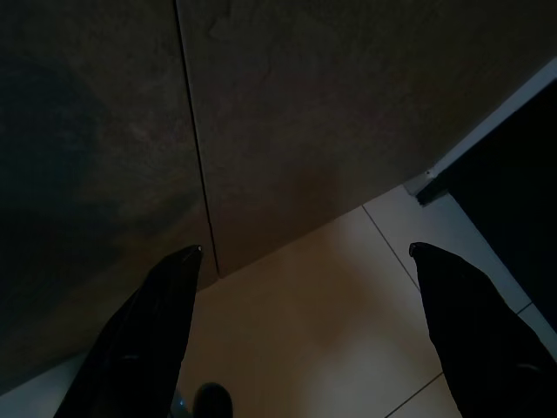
Tell me: the point at (428, 70) or the point at (69, 198), which is nearer the camera?
The point at (69, 198).
Is the point at (220, 61) nearer to the point the photo was taken from than the point at (185, 127)? True or false?
True.
In this picture, how far from the camera is the point at (308, 42)?
20.9 cm.
From this vantage point, how far off is the point at (241, 77)?
20.2 cm.
Measure the point at (428, 70) to the point at (308, 42), straight line.
17.6 cm.
Depth to the point at (218, 118), please.
22.5 cm.
Roughly how far is the point at (69, 198) from the point at (218, 118) in the actual scene?
10.3 cm.
How much distance lies between the point at (220, 61) and the point at (241, 77), point to point?
2.1 cm.
